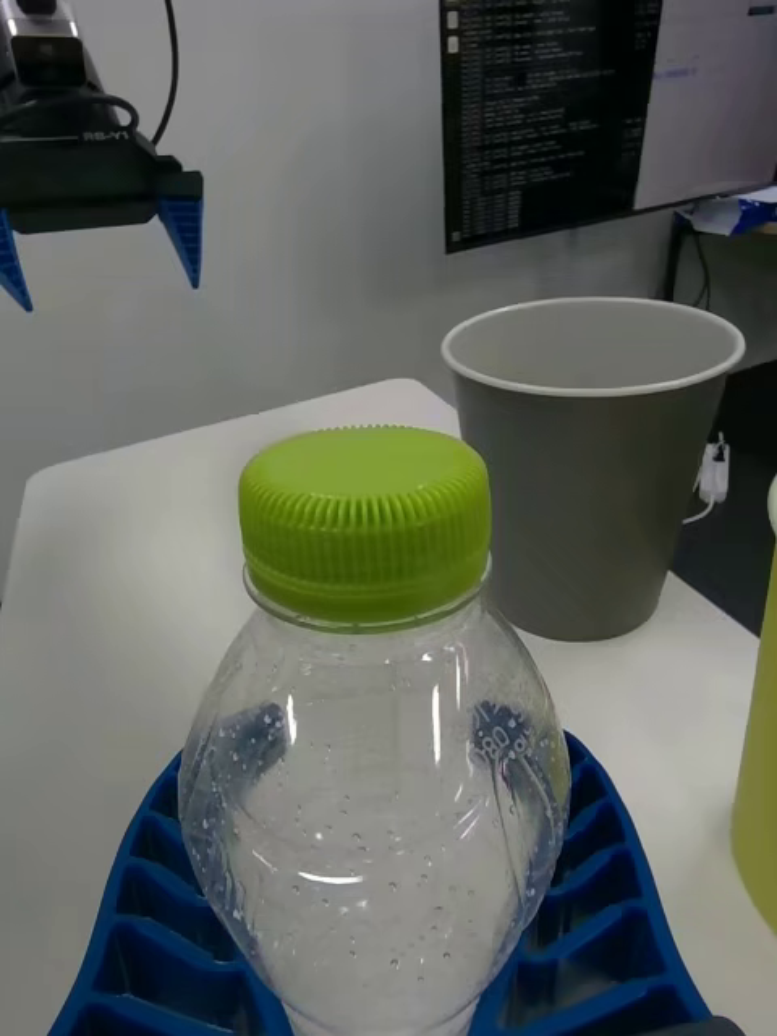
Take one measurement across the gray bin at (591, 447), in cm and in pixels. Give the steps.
Physical size ≈ 27.0 cm
Opposite edges: (583, 300), (650, 615)
Apparent size = √((650 − 583)² + (615 − 300)²) = 322 px
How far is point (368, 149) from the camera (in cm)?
164.6
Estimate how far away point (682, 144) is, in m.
1.65
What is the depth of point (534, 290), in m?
2.06
